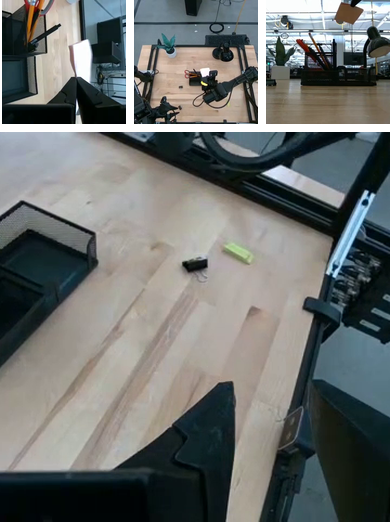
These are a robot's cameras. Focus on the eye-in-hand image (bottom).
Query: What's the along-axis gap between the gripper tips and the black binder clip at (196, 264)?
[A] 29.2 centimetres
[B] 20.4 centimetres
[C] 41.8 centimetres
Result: C
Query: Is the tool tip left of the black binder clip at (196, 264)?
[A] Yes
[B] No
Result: B
